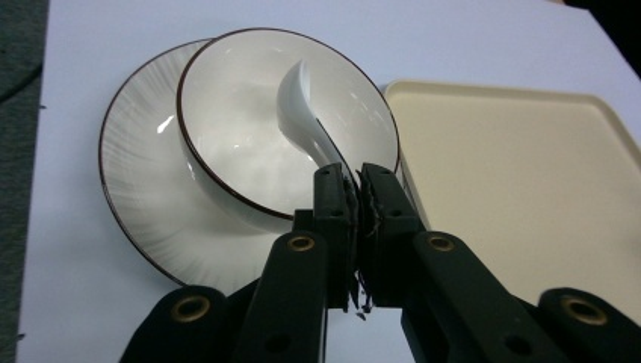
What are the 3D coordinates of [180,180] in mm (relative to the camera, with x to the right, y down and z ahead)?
(-82, -1, 192)

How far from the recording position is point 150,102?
194 millimetres

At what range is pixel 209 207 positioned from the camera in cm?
19.1

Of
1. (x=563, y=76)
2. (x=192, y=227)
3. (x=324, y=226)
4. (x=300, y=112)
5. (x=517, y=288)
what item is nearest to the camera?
(x=324, y=226)

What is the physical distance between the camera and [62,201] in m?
0.17

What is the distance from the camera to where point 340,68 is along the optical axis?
7.67 inches

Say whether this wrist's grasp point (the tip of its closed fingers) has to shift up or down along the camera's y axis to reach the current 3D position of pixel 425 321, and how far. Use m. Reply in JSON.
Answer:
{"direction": "down", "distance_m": 0.022}

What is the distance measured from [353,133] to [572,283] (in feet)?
0.81

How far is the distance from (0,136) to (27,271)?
33.28 inches

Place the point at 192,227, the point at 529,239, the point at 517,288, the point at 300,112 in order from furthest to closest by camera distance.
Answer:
1. the point at 529,239
2. the point at 517,288
3. the point at 192,227
4. the point at 300,112

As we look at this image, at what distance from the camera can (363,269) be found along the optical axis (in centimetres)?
8.9

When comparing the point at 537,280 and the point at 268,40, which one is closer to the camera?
the point at 268,40

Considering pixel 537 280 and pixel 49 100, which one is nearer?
pixel 49 100

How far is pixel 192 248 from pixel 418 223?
0.13 meters

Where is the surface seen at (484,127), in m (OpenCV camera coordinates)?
(0.167, -0.055, 0.334)

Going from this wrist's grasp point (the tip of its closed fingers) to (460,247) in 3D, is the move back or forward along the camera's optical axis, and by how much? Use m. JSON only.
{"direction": "back", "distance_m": 0.041}

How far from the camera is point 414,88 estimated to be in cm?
31.1

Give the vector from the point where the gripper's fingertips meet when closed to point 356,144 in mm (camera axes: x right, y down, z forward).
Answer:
(11, -30, 81)

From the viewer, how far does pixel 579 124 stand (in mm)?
412

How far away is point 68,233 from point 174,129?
7.9 centimetres

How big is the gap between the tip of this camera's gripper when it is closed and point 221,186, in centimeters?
5.3

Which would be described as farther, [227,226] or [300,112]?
[227,226]

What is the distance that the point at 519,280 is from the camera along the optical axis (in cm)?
26.3

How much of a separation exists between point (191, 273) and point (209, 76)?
0.10 metres

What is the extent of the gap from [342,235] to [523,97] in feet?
1.30

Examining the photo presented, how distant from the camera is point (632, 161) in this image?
418mm

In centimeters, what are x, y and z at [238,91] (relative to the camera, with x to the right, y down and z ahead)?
(-4.5, -5.0, 18.1)
